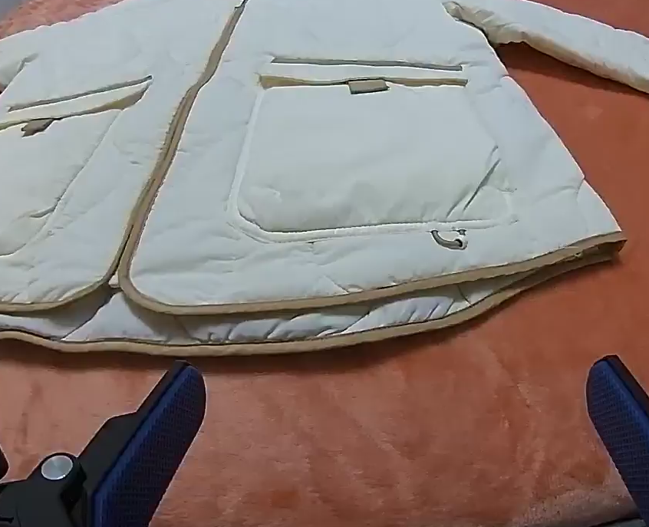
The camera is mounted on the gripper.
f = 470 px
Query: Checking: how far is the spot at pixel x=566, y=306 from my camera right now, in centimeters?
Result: 21.3 cm
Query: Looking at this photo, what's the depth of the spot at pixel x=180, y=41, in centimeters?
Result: 44.0 cm
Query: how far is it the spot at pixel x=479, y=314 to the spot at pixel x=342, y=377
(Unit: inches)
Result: 2.7 in
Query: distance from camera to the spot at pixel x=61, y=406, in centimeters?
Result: 20.3 cm
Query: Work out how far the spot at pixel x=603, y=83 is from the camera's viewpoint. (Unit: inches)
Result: 14.1 in
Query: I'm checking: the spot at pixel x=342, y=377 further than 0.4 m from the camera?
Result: No
